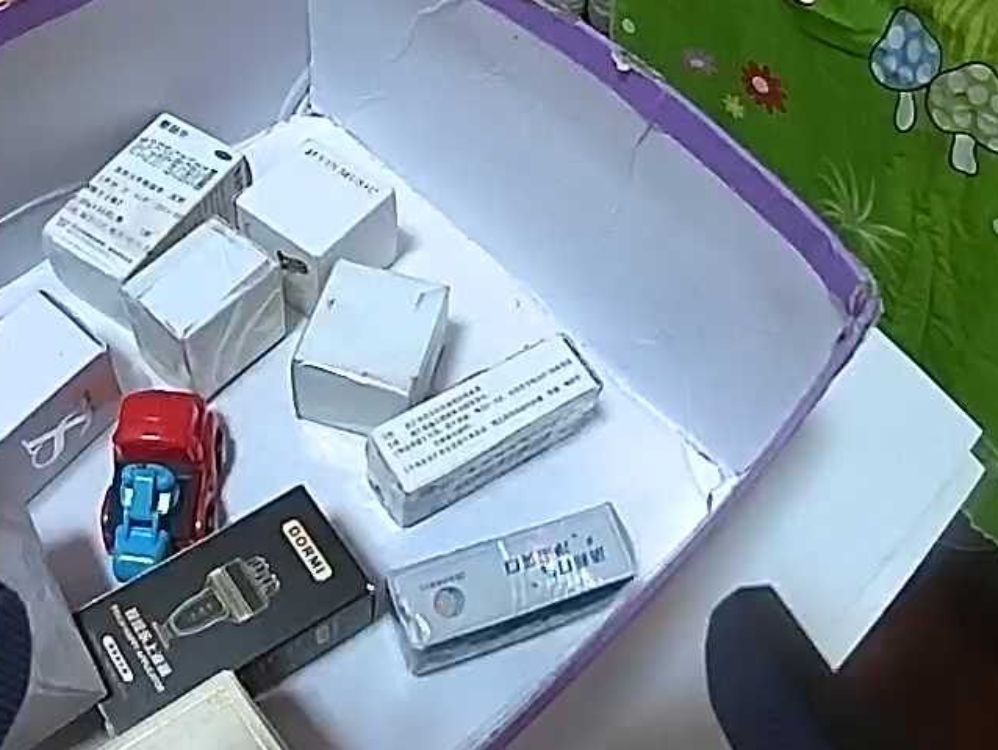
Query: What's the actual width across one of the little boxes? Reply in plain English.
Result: It's about 2.0 in across.
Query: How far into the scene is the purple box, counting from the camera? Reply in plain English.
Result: It's roughly 10.9 in from the lens.
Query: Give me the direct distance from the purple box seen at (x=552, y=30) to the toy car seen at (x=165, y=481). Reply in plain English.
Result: Somewhere around 6.9 in.
